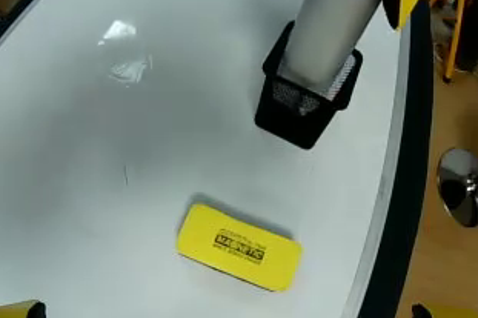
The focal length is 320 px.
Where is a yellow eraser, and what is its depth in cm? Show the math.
Pixel: (226, 245)
Edge pixels: (183, 226), (294, 271)
Apparent span = sqrt((294 - 183)^2 + (271 - 226)^2) = 120 px
Physical span: about 10.7 cm
Distance = focal length * physical span / apparent span = 320 * 10.7 / 120 = 28.5 cm
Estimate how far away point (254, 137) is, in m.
0.348
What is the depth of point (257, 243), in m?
0.282
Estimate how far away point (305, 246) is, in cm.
31.1
